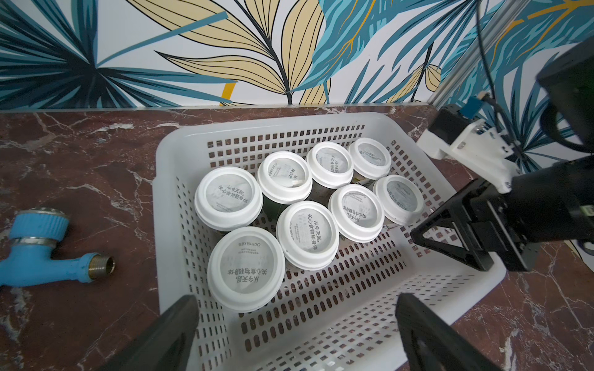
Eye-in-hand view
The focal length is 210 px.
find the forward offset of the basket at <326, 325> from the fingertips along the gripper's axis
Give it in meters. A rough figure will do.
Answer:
Approx. 0.09 m.
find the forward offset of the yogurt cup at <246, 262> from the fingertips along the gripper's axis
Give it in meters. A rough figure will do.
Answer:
Approx. 0.09 m.
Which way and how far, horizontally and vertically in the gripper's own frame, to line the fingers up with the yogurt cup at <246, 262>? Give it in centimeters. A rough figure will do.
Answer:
Left by 5 cm; down by 7 cm.
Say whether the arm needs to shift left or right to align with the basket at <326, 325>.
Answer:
Right.
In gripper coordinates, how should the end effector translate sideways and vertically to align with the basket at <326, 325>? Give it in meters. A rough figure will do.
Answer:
Right by 0.04 m; down by 0.16 m.
